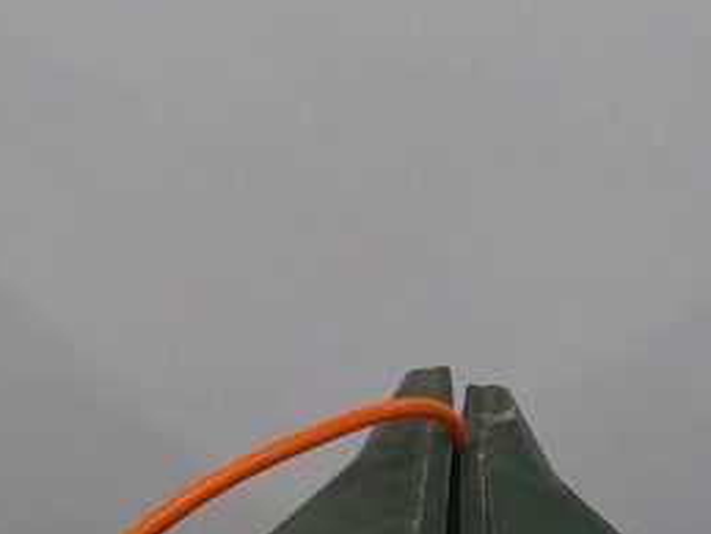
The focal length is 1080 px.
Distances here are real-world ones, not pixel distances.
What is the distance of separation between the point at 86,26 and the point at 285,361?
0.205m

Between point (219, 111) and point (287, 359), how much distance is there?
0.138m

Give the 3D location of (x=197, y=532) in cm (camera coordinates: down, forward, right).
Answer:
(15.6, 64.3, -9.1)

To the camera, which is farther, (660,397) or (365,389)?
(365,389)

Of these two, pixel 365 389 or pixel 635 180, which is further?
pixel 365 389

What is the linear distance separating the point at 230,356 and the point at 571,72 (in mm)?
241

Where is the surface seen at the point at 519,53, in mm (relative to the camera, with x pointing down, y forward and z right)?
(-105, 528, 81)

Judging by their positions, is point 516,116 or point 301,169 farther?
point 301,169

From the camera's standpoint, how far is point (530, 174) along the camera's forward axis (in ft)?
1.771

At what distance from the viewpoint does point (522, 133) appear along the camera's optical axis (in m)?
0.536

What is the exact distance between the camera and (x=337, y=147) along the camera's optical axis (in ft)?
1.845

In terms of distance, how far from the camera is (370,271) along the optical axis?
0.574 meters

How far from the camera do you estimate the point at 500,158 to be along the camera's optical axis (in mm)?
542

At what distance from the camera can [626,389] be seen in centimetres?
55.2

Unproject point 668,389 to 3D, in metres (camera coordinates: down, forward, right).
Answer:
(0.064, 0.546, 0.162)

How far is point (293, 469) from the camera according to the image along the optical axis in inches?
24.18

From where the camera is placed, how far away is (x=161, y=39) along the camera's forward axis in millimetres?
573

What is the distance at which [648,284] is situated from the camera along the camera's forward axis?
53.6cm

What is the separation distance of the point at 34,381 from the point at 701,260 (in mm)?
379

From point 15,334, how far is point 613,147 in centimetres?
35.1

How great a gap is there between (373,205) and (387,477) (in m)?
0.464
